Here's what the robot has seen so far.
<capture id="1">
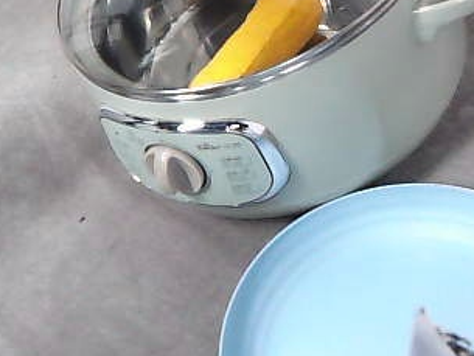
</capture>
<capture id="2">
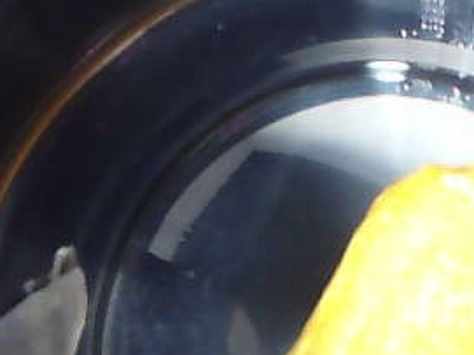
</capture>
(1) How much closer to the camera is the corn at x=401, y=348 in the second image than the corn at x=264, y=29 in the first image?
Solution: 32.2 centimetres.
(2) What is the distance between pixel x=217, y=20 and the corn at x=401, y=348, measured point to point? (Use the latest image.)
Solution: Roughly 9.1 centimetres.
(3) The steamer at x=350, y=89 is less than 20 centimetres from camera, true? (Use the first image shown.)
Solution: No.
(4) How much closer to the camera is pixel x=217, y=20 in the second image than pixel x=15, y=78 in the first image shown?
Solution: 47.8 centimetres.
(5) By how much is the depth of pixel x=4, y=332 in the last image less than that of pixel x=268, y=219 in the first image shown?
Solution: 37.2 centimetres.
